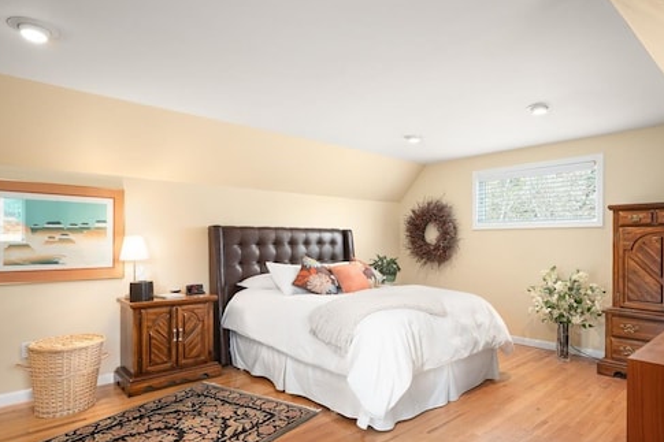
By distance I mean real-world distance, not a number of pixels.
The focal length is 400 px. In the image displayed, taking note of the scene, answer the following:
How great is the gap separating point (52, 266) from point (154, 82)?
176cm

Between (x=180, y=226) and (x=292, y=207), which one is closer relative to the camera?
(x=180, y=226)

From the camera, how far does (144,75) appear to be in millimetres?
2830

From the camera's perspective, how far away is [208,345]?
3.73m

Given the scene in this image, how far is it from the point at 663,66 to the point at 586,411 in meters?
2.37

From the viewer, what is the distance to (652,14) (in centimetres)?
166

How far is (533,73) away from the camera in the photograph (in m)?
2.65

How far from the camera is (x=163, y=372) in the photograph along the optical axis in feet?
11.3

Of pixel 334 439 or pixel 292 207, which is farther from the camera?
pixel 292 207

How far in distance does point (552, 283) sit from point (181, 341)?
3.69 m

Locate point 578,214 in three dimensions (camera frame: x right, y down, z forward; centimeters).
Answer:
(275, -7, 428)

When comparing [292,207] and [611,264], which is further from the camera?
[292,207]

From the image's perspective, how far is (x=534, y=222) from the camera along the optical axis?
15.2 ft

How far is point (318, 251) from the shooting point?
16.5 ft

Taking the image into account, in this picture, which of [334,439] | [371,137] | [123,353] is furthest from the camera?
[371,137]

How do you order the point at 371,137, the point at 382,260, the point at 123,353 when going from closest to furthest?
the point at 123,353 → the point at 371,137 → the point at 382,260

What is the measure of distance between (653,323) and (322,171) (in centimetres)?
371

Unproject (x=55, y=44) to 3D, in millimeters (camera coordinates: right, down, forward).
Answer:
(-1537, -981, 2420)

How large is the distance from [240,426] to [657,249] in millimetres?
3728

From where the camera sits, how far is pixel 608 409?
2.76m

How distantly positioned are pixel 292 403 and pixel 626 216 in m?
3.39

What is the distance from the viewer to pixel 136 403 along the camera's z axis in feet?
10.3

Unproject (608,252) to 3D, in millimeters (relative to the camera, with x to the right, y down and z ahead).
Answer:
(2931, 334, 4015)
